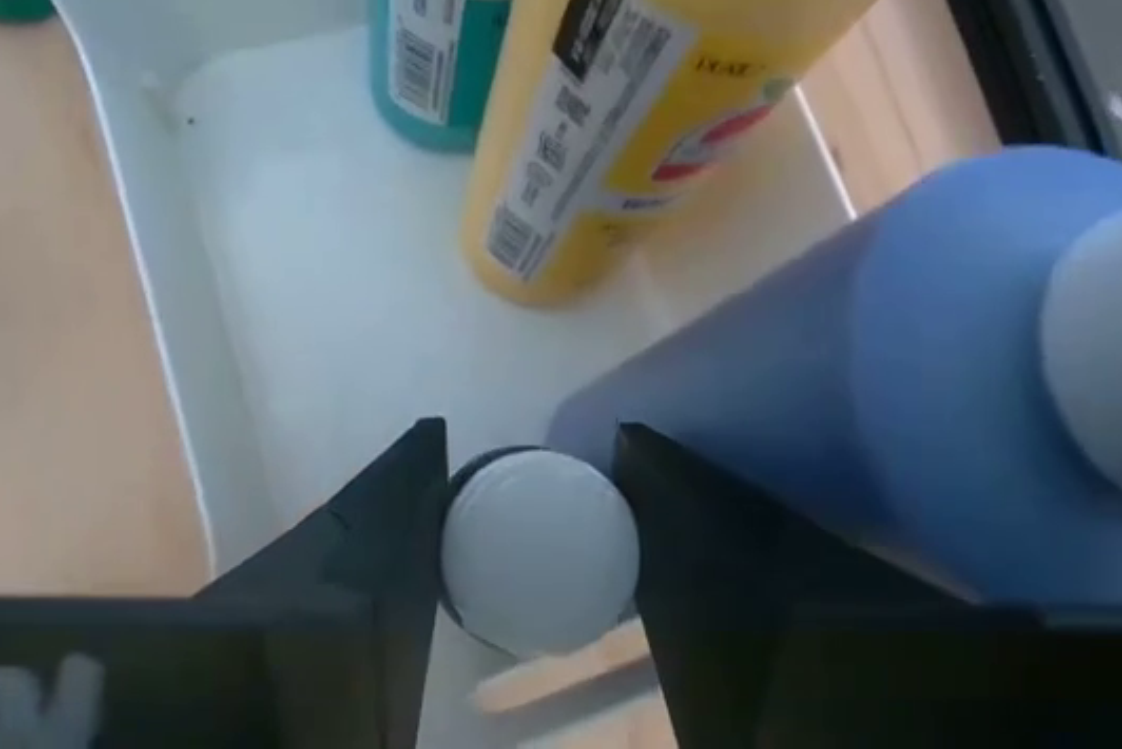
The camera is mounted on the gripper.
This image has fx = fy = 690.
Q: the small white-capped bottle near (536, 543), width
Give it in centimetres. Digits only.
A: 2.6
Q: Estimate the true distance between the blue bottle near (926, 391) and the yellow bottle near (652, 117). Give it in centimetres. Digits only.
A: 6.0
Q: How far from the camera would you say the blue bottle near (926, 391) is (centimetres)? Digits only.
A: 6.0
